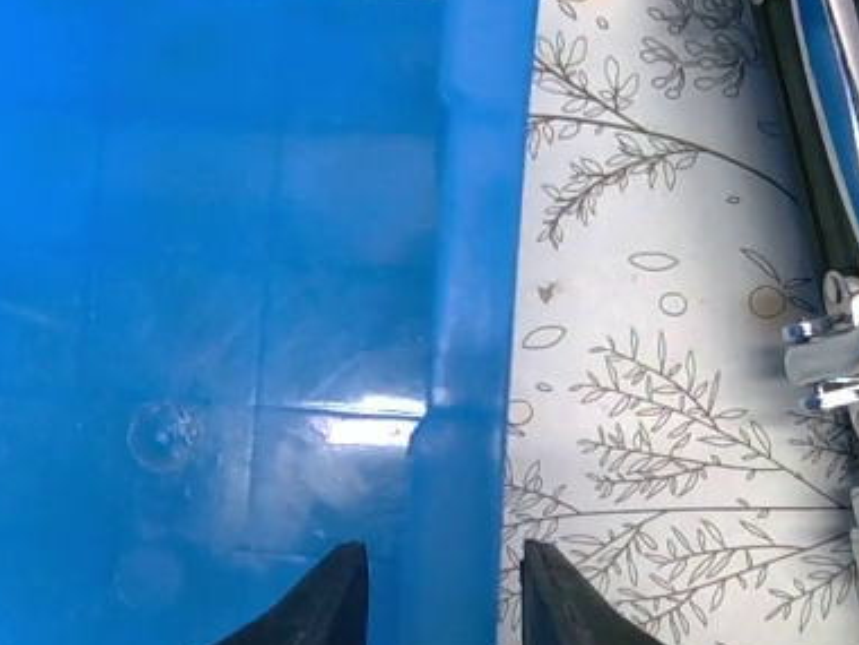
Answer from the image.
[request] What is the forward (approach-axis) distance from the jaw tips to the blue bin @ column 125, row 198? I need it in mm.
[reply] Something like 105 millimetres.
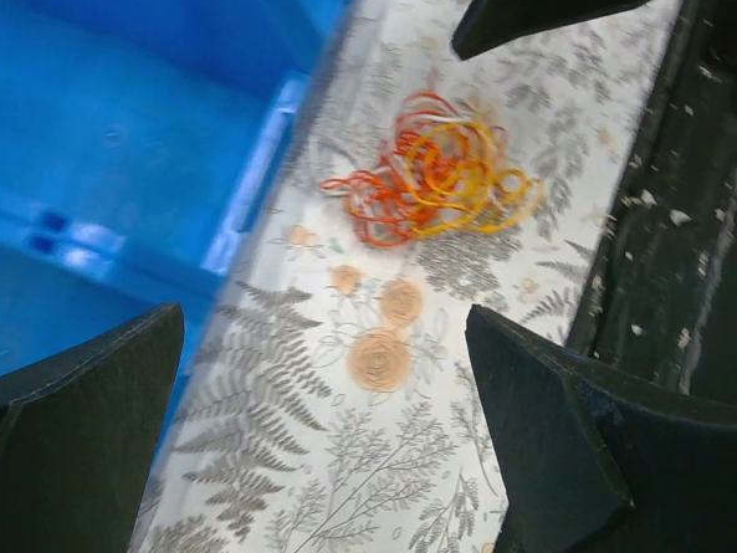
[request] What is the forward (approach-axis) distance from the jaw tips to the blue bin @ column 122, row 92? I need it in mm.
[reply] Something like 212 millimetres.
